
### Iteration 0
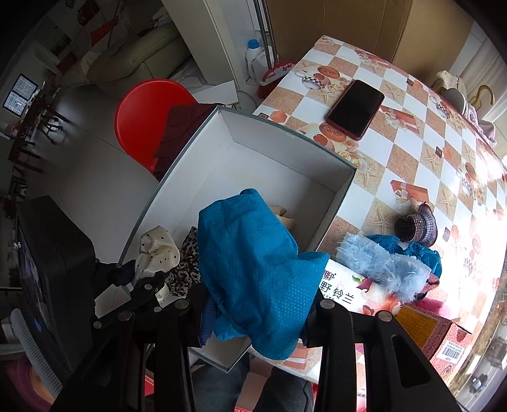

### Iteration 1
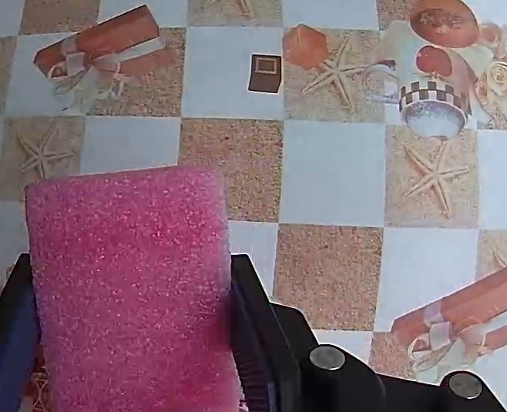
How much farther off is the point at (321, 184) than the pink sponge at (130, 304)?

It's 18.7cm farther away.

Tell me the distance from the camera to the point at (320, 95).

Roughly 29.4cm from the viewpoint.

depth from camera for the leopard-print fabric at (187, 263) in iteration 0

26.8cm, roughly.

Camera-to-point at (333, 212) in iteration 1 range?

Somewhere near 28.9cm.

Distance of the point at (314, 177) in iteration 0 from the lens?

I'd say 28.6cm.

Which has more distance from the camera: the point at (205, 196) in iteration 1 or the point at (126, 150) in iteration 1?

That's the point at (126, 150) in iteration 1.

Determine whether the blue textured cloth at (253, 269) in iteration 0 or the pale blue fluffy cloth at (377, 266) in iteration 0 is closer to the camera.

I'd say the blue textured cloth.

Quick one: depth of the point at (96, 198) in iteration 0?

Around 109.2cm.

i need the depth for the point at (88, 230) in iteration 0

The camera is 107.0cm from the point at (88, 230) in iteration 0.

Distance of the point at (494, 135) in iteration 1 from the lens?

The camera is 28.7cm from the point at (494, 135) in iteration 1.

